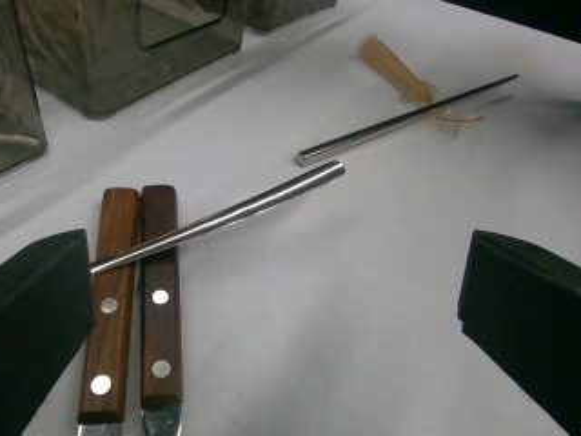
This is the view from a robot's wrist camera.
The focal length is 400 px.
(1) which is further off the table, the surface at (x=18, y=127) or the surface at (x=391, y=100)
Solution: surface at (x=18, y=127)
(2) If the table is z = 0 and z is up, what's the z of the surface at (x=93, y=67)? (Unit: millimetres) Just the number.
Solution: 32
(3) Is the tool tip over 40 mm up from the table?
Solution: yes
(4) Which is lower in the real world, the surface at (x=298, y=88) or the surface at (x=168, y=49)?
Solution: surface at (x=298, y=88)
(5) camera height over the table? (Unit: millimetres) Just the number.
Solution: 143
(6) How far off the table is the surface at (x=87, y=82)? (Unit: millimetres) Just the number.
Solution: 24
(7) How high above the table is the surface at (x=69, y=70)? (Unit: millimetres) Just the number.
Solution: 26
